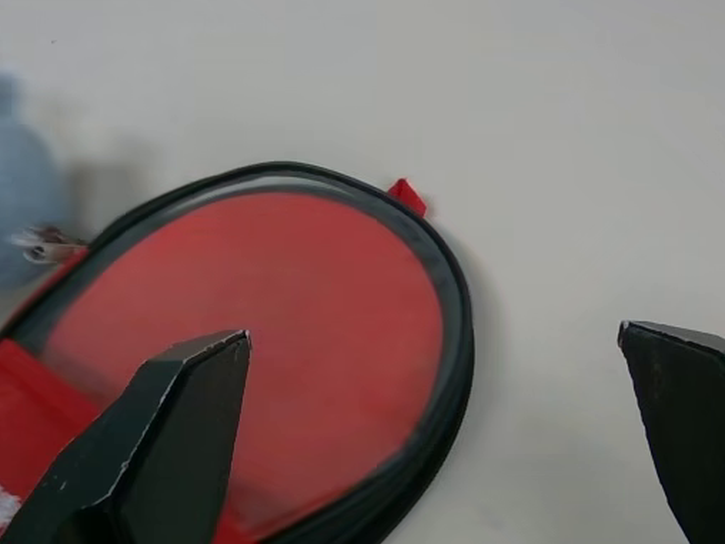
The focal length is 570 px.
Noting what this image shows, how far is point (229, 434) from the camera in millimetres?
92

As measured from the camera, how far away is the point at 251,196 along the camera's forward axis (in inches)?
10.56

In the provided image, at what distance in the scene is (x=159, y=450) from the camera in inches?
2.56

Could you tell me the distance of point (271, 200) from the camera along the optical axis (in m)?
0.265

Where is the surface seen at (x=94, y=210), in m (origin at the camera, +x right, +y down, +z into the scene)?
(-0.134, -0.031, 0.282)

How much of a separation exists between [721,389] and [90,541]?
0.256 feet

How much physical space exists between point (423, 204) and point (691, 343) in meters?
0.184

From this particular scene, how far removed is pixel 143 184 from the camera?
0.961ft

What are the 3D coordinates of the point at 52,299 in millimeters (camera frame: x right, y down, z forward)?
(-138, 12, 250)

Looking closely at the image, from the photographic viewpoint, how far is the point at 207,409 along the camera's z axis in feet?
0.265

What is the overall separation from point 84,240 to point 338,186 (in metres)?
0.126

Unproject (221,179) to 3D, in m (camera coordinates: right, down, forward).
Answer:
(-0.068, -0.045, 0.275)

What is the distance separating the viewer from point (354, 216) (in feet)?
0.829

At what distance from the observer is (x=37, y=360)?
0.239m

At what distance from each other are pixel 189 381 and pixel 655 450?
0.074 metres

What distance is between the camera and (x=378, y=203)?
255 mm
